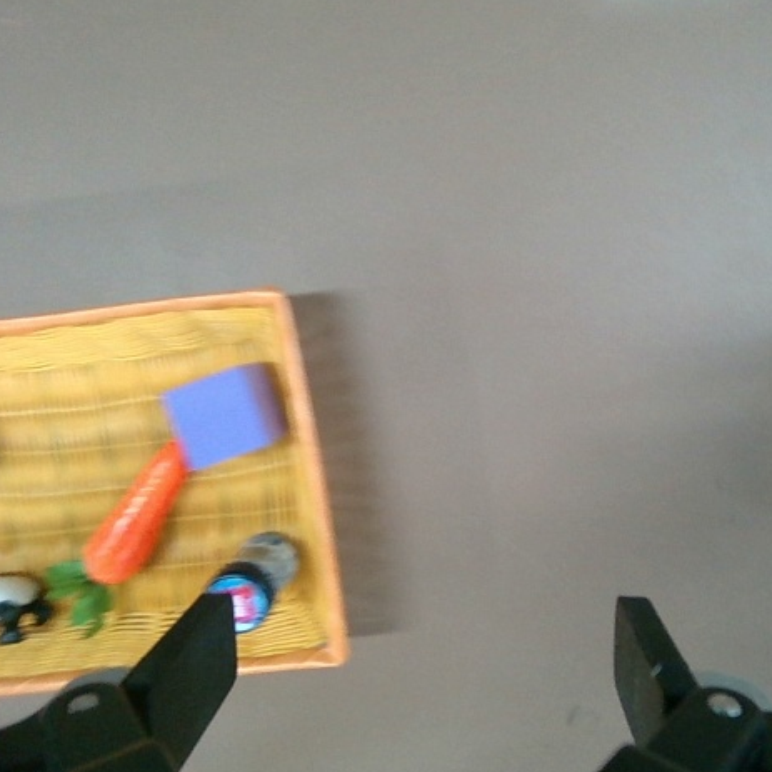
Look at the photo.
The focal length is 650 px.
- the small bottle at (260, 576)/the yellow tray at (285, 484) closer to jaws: small bottle
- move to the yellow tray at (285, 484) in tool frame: left: 13.5 cm; down: 4.5 cm; forward: 35.4 cm
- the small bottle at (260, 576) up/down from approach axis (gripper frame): down: 9.5 cm
